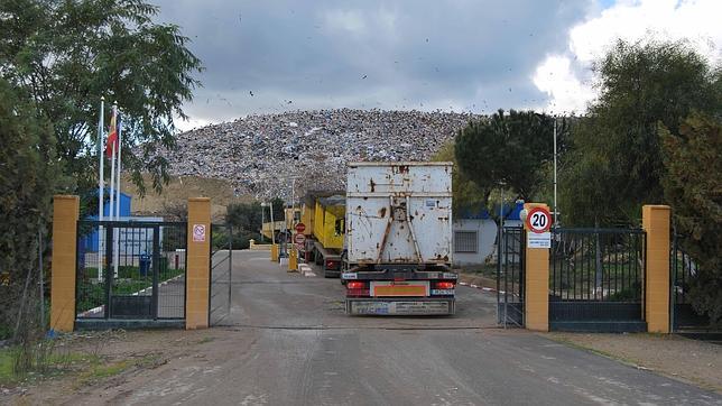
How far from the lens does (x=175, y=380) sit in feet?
31.7

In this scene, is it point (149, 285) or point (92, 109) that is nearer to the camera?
point (149, 285)

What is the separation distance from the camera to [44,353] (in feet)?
33.5

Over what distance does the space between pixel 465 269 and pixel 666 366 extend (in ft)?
83.5

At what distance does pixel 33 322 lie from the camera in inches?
414

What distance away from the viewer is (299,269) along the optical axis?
36.7 meters

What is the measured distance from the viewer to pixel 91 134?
2442 centimetres

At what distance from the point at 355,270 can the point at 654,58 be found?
9.51 meters

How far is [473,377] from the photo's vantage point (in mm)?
9844

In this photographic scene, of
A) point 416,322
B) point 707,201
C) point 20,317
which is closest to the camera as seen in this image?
point 20,317

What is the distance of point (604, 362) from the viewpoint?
11.5 metres

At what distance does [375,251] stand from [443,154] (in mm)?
24150

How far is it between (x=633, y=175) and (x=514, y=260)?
4809 millimetres

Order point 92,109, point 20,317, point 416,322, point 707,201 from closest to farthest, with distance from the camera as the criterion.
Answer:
point 20,317
point 707,201
point 416,322
point 92,109

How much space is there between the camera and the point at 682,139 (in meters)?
14.7

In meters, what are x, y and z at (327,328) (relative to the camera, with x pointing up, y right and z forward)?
(-2.70, -0.71, 15.47)

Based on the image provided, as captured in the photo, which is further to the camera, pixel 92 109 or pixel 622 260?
pixel 92 109

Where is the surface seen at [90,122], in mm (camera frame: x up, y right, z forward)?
(2643, -8928, 23641)

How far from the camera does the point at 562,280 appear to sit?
1570cm

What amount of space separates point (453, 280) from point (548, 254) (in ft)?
10.4

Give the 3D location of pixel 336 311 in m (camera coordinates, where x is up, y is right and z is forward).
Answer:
(-2.87, -0.64, 19.02)

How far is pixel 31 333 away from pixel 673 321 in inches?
491
